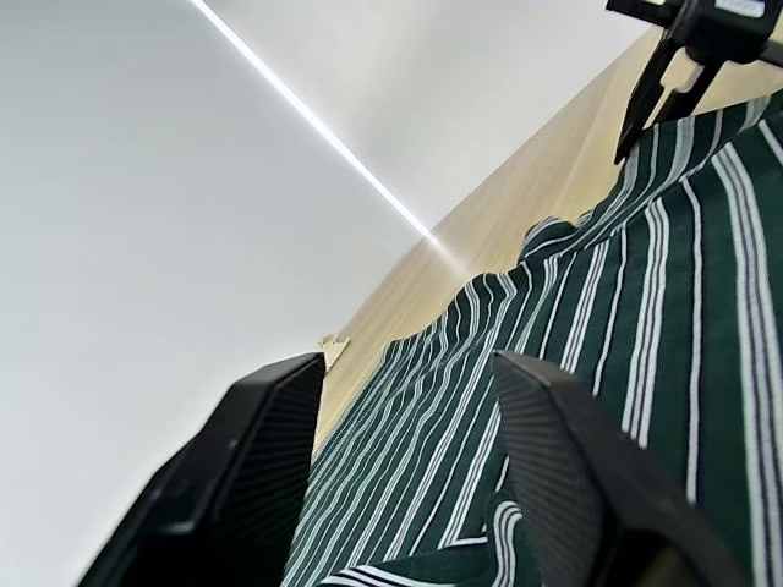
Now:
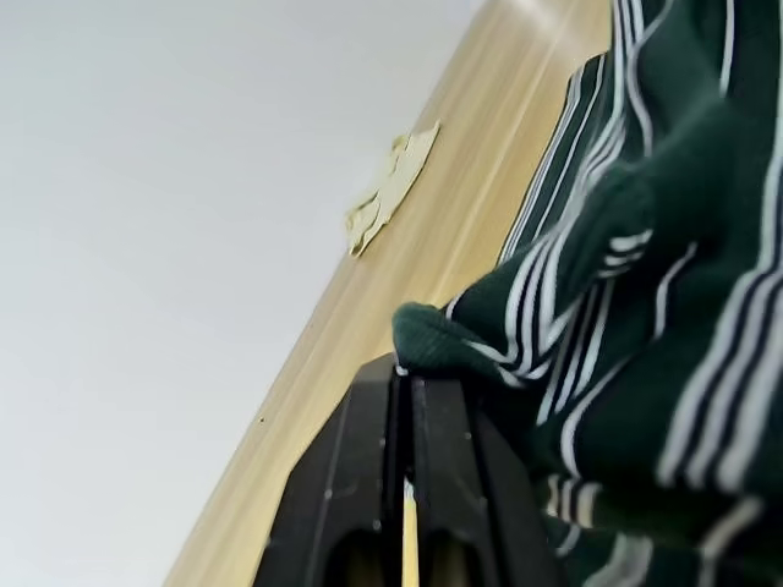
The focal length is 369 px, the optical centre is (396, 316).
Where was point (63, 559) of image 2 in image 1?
out of view
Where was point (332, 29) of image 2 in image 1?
[254, 254]
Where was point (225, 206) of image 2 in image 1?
[121, 373]
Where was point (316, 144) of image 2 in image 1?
[220, 330]
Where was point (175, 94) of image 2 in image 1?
[108, 286]
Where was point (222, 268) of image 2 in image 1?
[98, 427]
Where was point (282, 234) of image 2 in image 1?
[167, 400]
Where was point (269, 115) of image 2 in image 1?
[185, 306]
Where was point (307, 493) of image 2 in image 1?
on the gripper
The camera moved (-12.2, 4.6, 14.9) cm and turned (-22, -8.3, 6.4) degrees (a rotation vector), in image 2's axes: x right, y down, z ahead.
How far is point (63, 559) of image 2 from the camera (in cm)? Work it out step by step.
Match in image 1: out of view, so can't triangulate
Depth ≈ 44.5 cm
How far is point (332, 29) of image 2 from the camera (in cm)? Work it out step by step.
Match in image 1: (254, 254)
Lens distortion: small
Corrected for the turn = (254, 254) rotated by (22, 8.3, -6.4) degrees = (283, 113)
Parallax in y = 113 − 29 = 84 px
Pixels from centre = 113 − 316 = -203 px
Depth = (focal length × move down − pixels from centre × move ahead) ÷ parallax = (369 × 4.6 − (-203) × 14.9) ÷ 84 = (1697.4 − (-3024.7)) ÷ 84 = 4722.1 ÷ 84 = 56.2 cm
